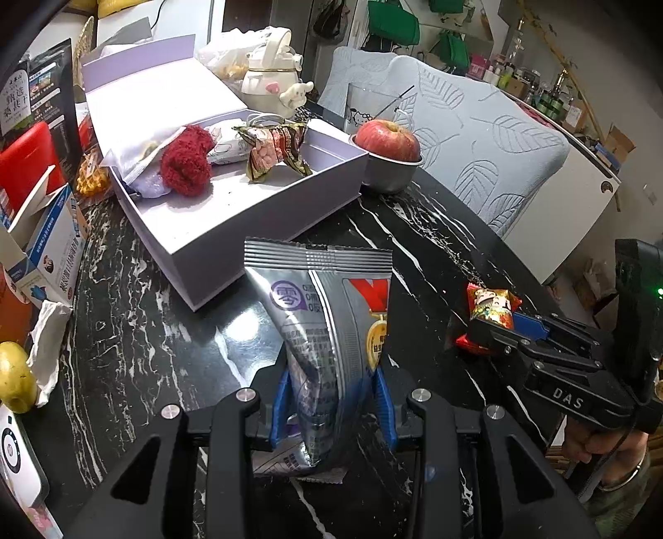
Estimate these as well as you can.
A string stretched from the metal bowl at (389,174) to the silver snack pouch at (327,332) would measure 23.7 centimeters.
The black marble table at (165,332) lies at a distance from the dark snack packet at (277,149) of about 20.9 centimeters.
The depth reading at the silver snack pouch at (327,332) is 8.3 centimeters.
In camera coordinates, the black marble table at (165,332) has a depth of 15.3 centimeters.
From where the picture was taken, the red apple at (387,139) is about 24.0 centimeters away.
